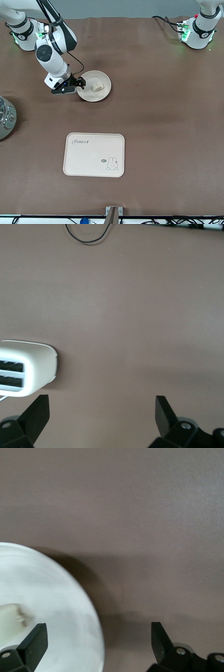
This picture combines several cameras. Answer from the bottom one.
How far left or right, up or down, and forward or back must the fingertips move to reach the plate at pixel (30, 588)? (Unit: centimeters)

left 7.5 cm, up 2.7 cm and forward 3.2 cm

